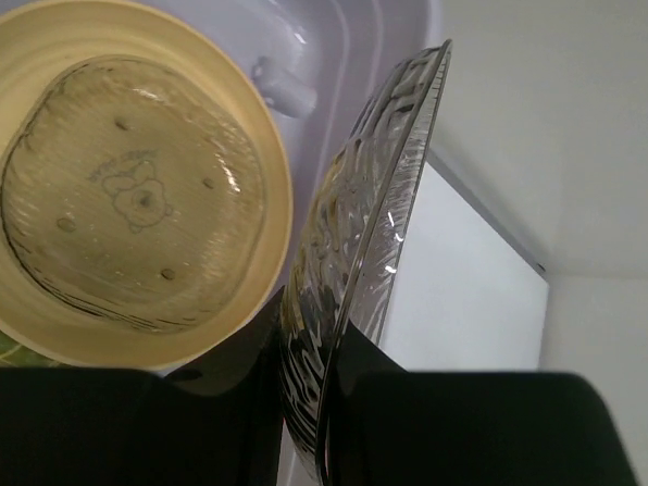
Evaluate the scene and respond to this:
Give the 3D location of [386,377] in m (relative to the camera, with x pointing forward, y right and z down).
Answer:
(0.034, 0.005, 0.011)

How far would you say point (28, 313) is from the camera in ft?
0.634

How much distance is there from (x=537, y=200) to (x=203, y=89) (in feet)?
1.674

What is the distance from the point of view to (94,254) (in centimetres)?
22.5

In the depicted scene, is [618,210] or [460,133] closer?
[460,133]

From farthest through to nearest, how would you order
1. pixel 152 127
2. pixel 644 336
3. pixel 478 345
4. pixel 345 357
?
pixel 644 336
pixel 478 345
pixel 152 127
pixel 345 357

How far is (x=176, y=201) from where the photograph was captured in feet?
0.857

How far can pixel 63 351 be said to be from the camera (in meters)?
0.201

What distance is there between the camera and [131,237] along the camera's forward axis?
241mm

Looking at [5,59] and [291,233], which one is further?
[291,233]

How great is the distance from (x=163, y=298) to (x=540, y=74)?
356 mm

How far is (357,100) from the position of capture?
1.048ft

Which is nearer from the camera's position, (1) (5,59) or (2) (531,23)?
(1) (5,59)

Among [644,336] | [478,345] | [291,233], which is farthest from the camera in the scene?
[644,336]

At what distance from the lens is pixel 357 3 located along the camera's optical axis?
31.9 cm

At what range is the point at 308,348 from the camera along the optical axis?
0.295 ft

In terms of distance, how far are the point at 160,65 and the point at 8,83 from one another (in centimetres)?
8.1

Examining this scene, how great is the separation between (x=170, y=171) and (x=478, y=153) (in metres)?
0.395

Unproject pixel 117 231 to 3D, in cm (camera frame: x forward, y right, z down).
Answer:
(23.6, -11.4, -0.7)

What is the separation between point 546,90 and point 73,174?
0.386m

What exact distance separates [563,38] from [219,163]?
279mm

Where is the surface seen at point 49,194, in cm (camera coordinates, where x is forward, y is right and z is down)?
(21.0, -13.6, -2.4)

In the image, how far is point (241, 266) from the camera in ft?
0.927
